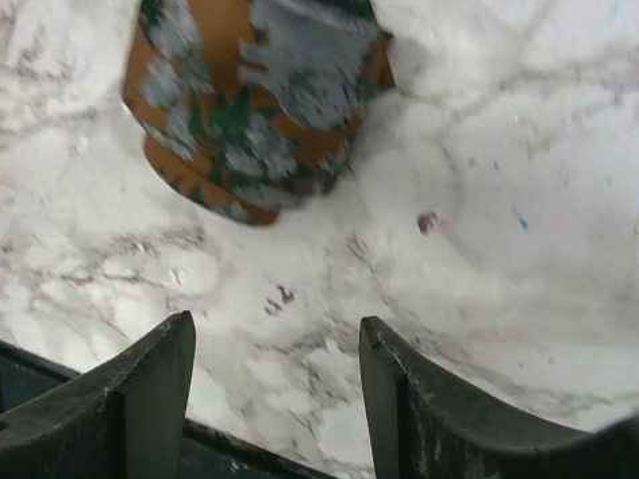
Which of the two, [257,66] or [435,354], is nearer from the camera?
[257,66]

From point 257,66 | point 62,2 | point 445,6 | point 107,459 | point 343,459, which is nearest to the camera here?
point 107,459

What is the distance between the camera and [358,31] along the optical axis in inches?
6.92

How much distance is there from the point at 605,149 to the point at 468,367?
10.0cm

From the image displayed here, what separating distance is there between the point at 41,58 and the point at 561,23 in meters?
0.273

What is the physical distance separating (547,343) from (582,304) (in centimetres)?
2.1

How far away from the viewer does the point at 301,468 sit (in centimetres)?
27.9

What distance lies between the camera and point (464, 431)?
71 mm

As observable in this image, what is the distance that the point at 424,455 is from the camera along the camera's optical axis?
7.4 cm

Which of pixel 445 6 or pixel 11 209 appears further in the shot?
pixel 11 209

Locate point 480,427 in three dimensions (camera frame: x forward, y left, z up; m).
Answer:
(0.073, -0.022, -0.026)

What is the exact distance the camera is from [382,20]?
0.699 ft

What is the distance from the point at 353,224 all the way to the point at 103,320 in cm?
18.4

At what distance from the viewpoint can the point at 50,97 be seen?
306 millimetres

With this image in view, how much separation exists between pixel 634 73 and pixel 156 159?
0.179 meters

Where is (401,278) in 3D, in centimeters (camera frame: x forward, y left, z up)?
(23.1, -3.5, -1.7)

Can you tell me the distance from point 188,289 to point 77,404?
20.6cm

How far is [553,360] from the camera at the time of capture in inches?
8.26

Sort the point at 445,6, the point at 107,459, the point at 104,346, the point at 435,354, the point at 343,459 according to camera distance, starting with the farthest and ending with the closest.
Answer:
the point at 104,346 → the point at 343,459 → the point at 435,354 → the point at 445,6 → the point at 107,459

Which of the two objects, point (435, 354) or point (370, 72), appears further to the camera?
point (435, 354)

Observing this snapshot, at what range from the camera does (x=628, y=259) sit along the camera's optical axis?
7.54 inches

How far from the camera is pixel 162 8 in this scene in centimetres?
18.5

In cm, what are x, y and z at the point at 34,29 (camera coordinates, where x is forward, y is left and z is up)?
(30.0, 16.5, 12.2)
